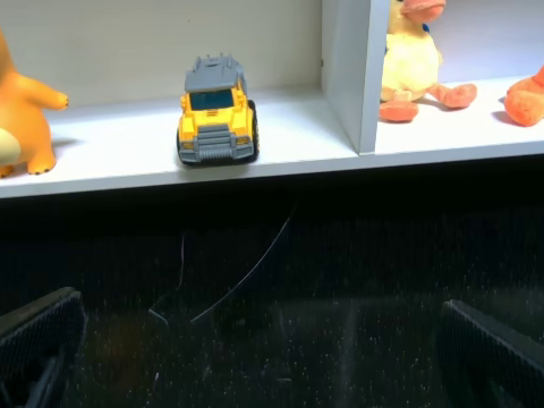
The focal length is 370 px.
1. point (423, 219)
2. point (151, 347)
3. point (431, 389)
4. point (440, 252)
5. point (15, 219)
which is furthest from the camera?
point (15, 219)

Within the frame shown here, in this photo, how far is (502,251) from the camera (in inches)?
13.20

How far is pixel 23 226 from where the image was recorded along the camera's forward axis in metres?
0.41

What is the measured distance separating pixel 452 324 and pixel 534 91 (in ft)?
1.03

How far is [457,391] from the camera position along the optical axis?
91 millimetres

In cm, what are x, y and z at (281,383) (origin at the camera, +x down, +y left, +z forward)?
(11.7, -0.6, 23.9)

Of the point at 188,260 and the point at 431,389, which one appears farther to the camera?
the point at 188,260

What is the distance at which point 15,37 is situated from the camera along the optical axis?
1.313 feet

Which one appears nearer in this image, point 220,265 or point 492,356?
point 492,356

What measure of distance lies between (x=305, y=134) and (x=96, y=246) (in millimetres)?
239

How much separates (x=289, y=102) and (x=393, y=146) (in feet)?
0.48

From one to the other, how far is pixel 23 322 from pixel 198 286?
0.25 m

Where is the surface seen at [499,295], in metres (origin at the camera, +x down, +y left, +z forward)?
(0.070, -0.172, 0.294)

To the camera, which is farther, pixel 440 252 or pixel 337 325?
pixel 440 252

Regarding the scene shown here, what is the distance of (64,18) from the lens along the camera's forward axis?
0.39m

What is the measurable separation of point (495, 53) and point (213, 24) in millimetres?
312

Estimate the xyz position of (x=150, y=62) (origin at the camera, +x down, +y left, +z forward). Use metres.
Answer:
(-0.169, 0.146, 0.427)

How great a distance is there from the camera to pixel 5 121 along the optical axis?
27.4cm

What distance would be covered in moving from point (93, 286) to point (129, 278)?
0.108 ft

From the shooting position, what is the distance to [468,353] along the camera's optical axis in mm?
87

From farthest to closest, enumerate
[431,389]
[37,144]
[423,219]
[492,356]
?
[423,219] → [37,144] → [431,389] → [492,356]

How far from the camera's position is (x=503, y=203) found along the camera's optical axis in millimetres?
394

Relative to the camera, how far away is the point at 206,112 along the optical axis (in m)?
0.28
